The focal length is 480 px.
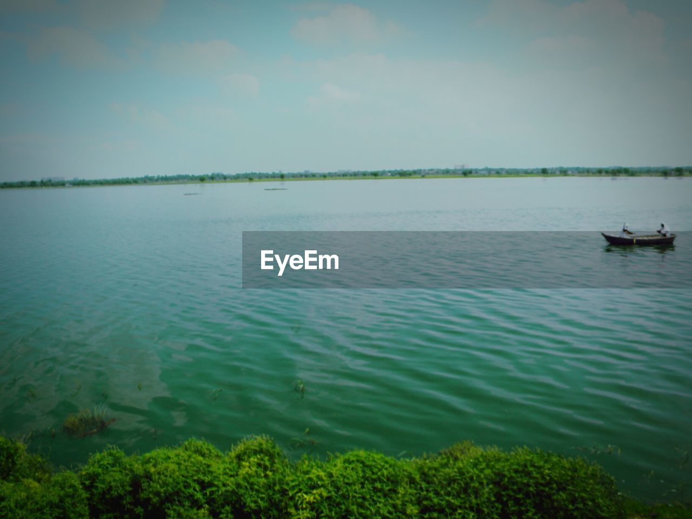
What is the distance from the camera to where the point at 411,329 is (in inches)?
721

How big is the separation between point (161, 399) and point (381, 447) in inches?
253

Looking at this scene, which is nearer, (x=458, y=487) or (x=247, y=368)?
(x=458, y=487)

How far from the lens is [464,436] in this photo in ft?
36.4

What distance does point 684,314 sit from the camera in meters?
20.1

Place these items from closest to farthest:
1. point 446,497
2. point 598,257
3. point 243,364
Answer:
point 446,497, point 243,364, point 598,257

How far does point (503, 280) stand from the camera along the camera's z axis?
2667 centimetres

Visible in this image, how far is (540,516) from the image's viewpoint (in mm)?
6773

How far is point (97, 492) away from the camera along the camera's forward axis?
7.42 m

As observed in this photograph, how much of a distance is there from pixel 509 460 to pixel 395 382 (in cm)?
617

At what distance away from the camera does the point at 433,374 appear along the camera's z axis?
1423 cm

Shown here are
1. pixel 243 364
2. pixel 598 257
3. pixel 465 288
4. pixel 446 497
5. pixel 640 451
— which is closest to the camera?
pixel 446 497

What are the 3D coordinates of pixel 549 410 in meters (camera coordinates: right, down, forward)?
(5.05, 3.75, 12.03)

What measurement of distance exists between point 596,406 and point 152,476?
10.4 meters

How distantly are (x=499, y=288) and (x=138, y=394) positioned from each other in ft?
58.1

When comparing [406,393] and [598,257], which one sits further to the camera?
[598,257]

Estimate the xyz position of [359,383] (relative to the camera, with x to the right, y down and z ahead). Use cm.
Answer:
(38, 354, 1389)

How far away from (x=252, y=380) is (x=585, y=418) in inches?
350

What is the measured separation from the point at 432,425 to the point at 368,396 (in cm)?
207

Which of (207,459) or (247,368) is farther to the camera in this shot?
(247,368)

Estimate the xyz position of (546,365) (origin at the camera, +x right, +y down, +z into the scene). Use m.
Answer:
(6.09, 3.21, 14.73)

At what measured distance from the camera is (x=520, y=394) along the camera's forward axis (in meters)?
12.9

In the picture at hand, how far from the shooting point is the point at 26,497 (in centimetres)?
674
